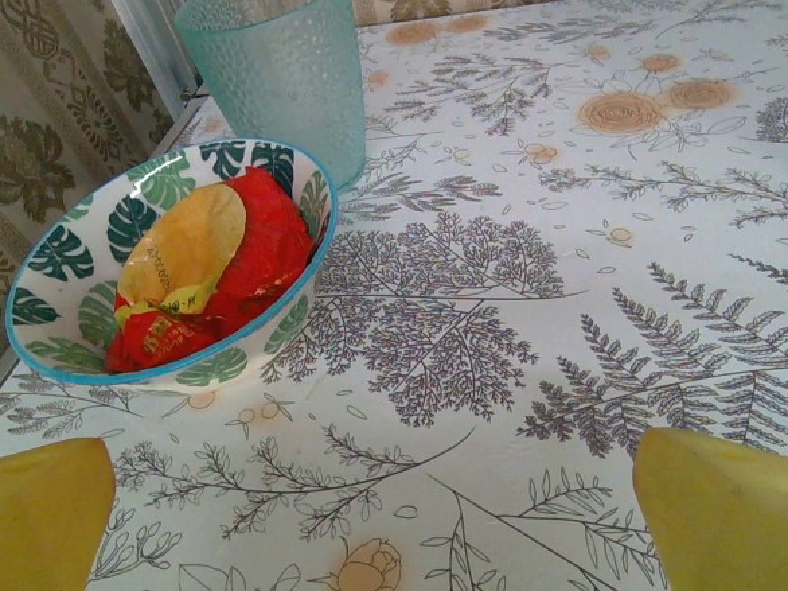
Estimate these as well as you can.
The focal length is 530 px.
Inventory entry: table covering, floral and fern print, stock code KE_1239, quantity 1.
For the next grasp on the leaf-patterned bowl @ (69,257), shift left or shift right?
Left
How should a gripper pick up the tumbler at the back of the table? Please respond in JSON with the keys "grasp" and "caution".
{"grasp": "Close the fingers gently around opposite sides of its wall and keep it upright while lifting.", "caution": "Avoid squeezing hard or knocking it over, as it may be breakable."}
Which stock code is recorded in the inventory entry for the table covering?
Stock code KE_1239
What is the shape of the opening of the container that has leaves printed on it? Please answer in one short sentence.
The opening is round.
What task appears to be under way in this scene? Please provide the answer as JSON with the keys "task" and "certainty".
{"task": "Possibly picking up or placing tableware or a wrapped item on a table", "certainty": "low, as the gripper is open and is not holding anything"}
